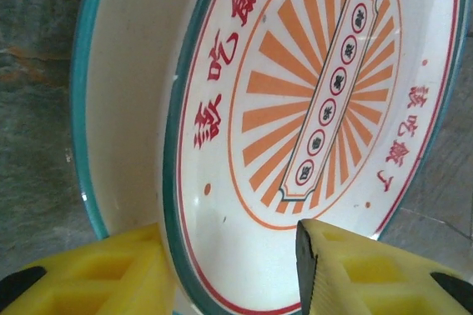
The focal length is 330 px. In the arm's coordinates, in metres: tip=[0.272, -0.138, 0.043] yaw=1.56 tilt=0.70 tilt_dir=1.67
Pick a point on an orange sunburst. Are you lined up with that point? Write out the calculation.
Orange sunburst: at (279, 85)
Where the gripper would land if it went straight down: (224, 227)
Error right in the image: about 0.029 m
Error up in the image: about 0.037 m
Image right, in the arm's axes = (cos(yaw), sin(yaw)) = (cos(1.56), sin(1.56)) = (0.011, 1.000)
Image up, in the arm's axes = (-sin(yaw), cos(yaw)) = (-1.000, 0.011)
Move = error right * image right + error up * image up = 0.029 * (0.011, 1.000) + 0.037 * (-1.000, 0.011) = (-0.037, 0.029) m
Target = tip + move = (0.272, -0.138) + (-0.037, 0.029) = (0.235, -0.109) m
Distance to move = sqrt((-0.037)^2 + 0.029^2) = 0.047 m
Lined up (within 0.02 m)? 0.047 >= 0.02, so no
